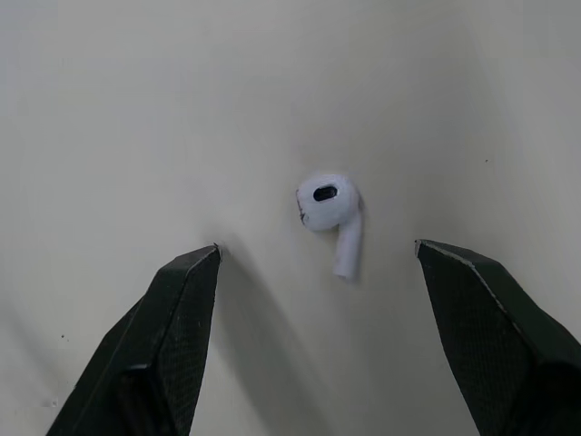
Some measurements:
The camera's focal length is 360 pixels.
What's the distance to the spot at [485, 306] from the camera position (centimeters)? -> 6.8 cm from the camera.
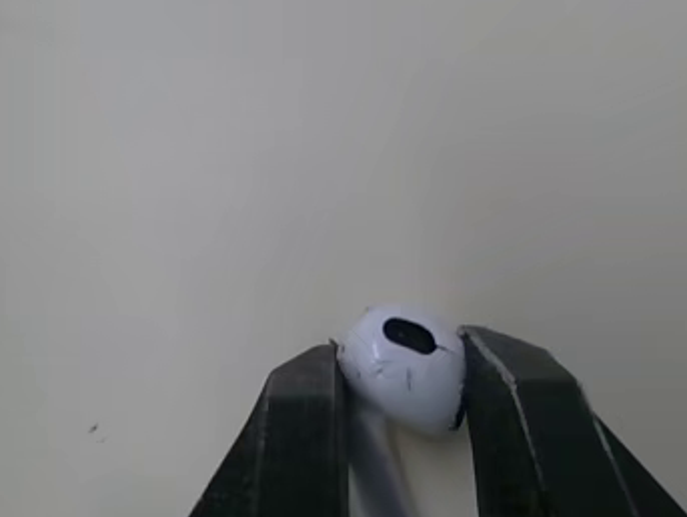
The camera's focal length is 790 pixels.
What's the distance to the spot at [409, 287] from the camera position (centimeters)? -> 10.8 cm from the camera.
